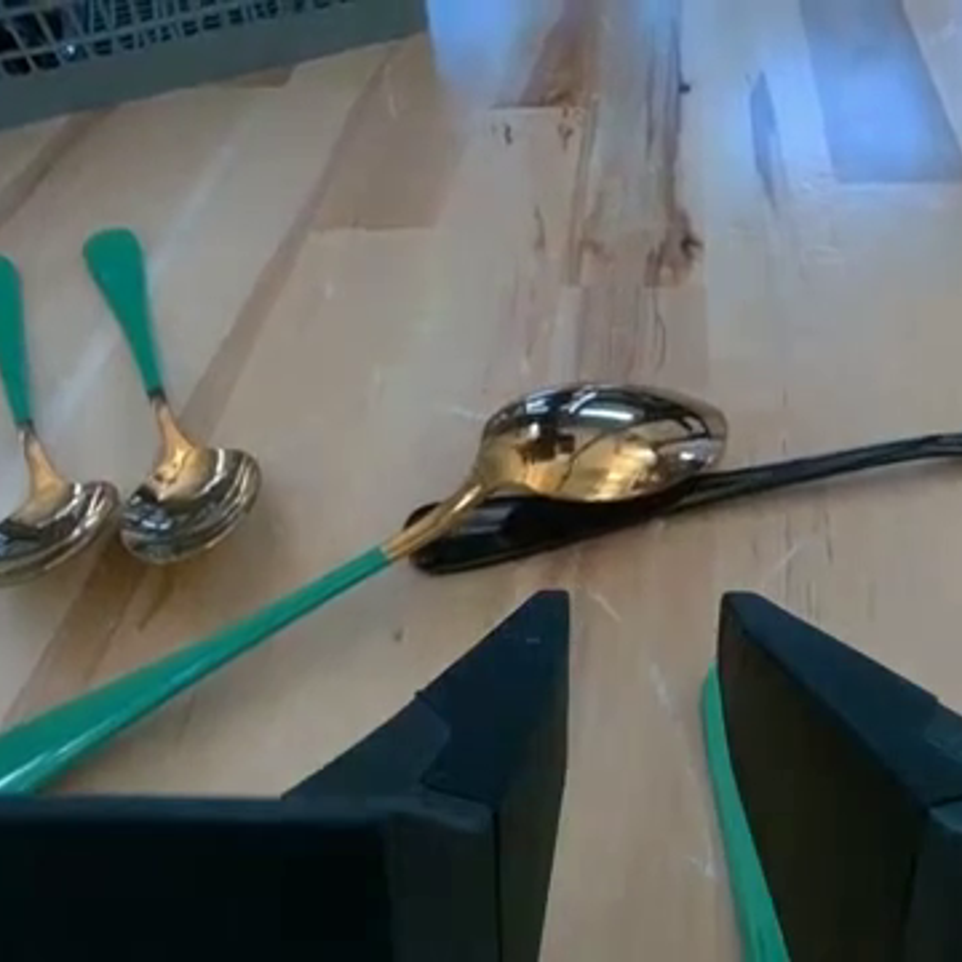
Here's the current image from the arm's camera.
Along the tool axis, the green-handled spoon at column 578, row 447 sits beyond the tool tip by 9.2 centimetres.
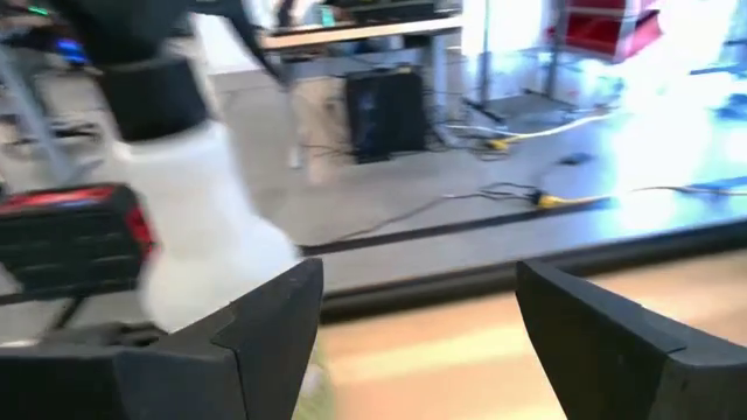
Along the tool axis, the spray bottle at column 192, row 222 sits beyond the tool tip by 3.4 centimetres.
